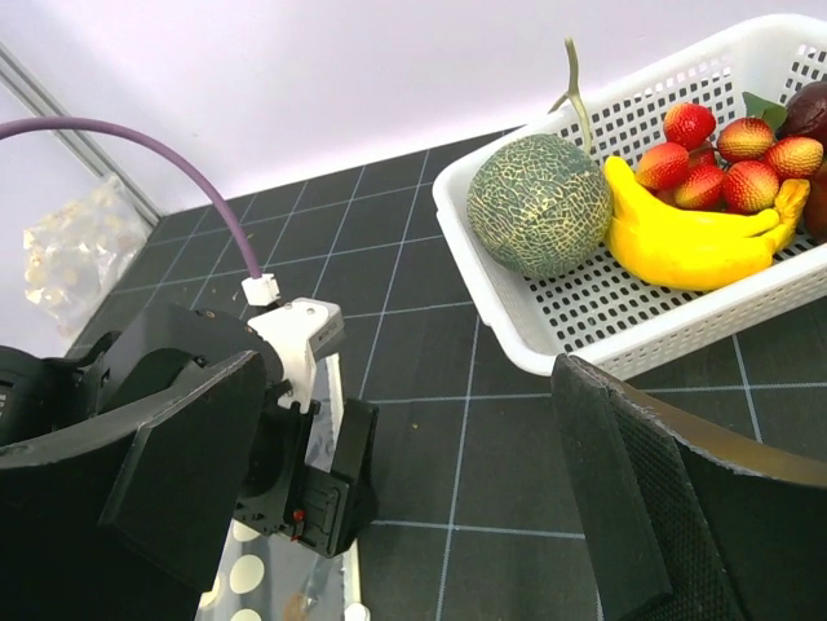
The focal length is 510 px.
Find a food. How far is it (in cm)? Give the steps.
Position in the image: (690, 123)
Edge pixels: (665, 115), (710, 134)
Apparent span = √((710 - 665)² + (134 - 115)²) = 49 px
True span ≈ 3.8 cm
Distance from the camera = focal length × true span / apparent span = 510 × 3.8 / 49 = 39.6 cm
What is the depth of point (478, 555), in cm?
35.1
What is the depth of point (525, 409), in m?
0.41
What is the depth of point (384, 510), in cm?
39.8
